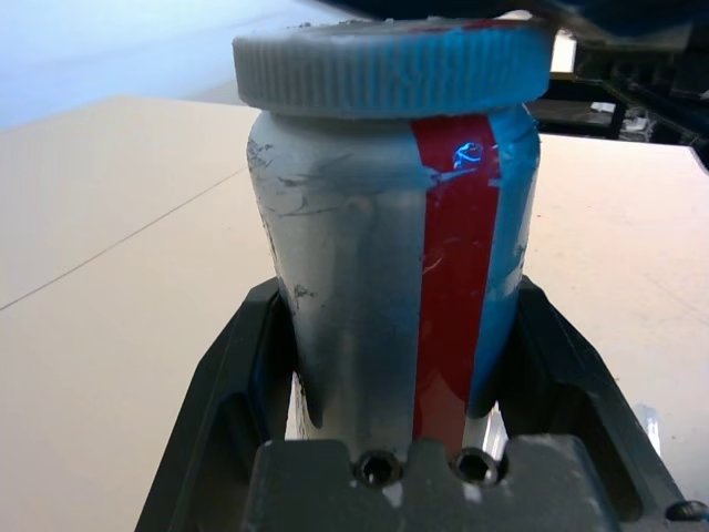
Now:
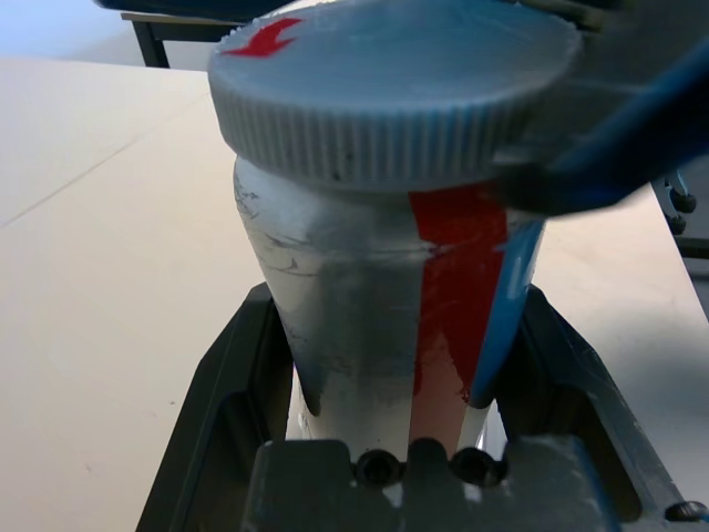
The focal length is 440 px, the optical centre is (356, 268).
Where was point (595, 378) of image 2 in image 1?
on the gripper
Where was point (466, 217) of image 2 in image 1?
moved
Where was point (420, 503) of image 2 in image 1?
on the gripper
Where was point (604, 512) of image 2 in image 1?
on the gripper
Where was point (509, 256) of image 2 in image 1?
on the gripper
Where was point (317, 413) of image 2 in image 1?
on the gripper
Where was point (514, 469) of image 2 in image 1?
on the gripper
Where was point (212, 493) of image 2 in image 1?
on the gripper
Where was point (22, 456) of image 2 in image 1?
[118, 475]
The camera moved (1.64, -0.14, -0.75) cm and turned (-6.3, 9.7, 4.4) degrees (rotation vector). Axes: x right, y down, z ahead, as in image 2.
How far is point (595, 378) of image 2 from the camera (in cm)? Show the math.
Same point in image 1: it moves with the camera, so can't triangulate
Depth by eye: about 7.7 cm
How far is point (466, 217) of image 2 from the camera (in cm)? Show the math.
Same point in image 1: it moved, so can't triangulate
Depth by eye: about 6.2 cm
